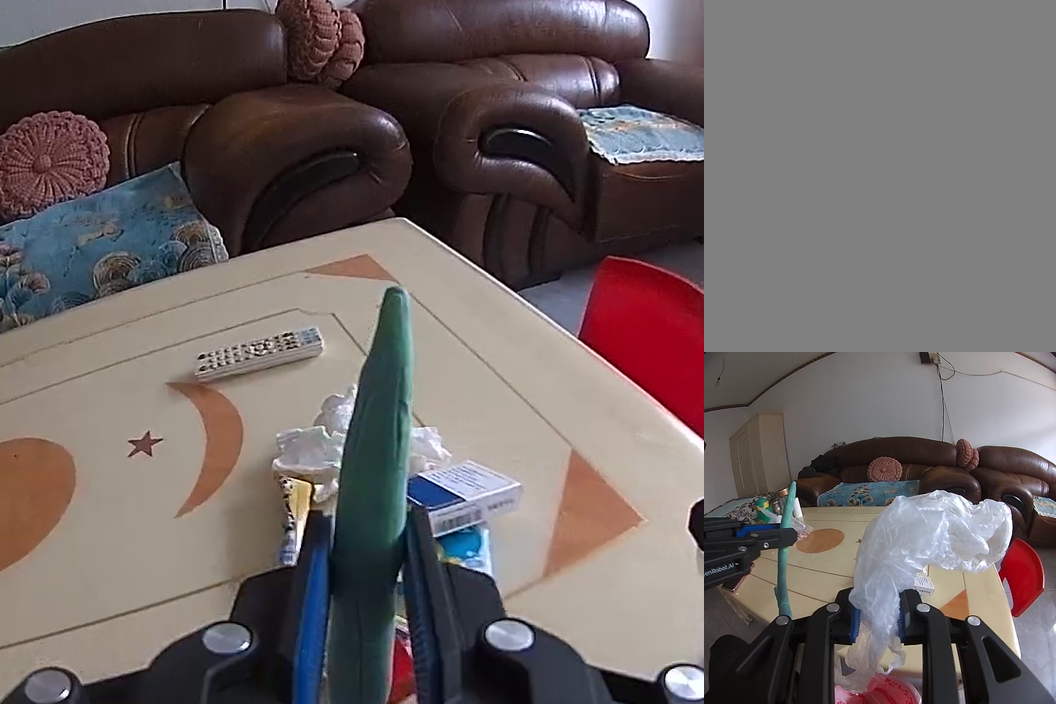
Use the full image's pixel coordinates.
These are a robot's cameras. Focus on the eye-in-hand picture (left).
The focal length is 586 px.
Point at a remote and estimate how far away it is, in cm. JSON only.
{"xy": [260, 353], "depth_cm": 60.6}
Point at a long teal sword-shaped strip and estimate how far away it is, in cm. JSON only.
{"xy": [374, 498], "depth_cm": 10.8}
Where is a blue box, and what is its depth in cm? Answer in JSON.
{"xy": [463, 492], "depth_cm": 39.3}
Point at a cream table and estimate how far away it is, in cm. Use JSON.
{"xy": [104, 534], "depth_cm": 44.1}
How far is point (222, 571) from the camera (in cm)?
40.8
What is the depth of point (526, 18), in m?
1.779
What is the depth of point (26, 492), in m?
0.487
